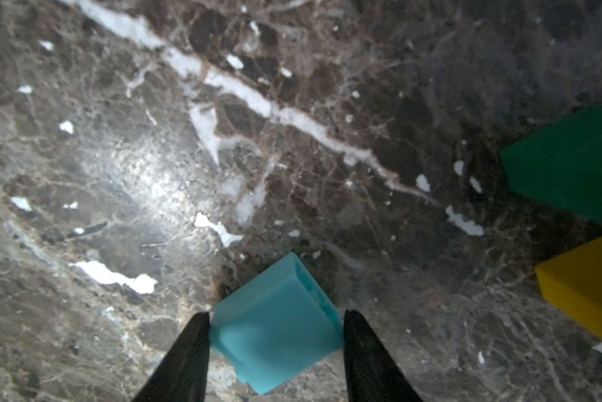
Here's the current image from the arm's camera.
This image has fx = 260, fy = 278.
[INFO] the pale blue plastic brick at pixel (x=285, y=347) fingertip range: 0.4 in
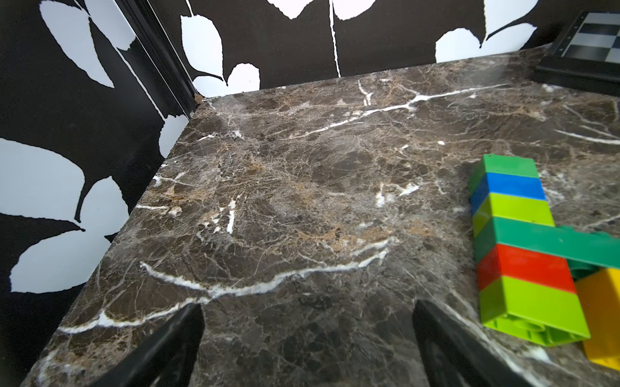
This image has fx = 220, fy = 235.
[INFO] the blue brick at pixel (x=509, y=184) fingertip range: 6.5 in
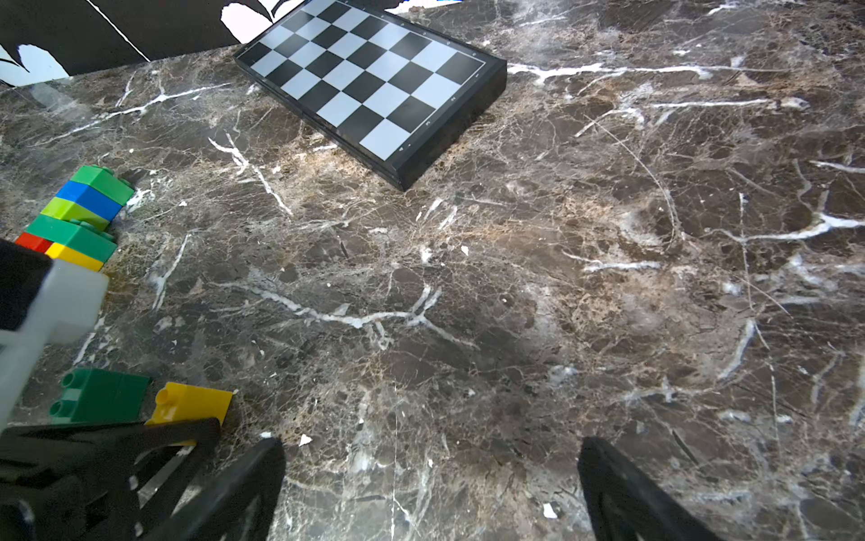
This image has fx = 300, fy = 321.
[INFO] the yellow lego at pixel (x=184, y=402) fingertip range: 6.7 in
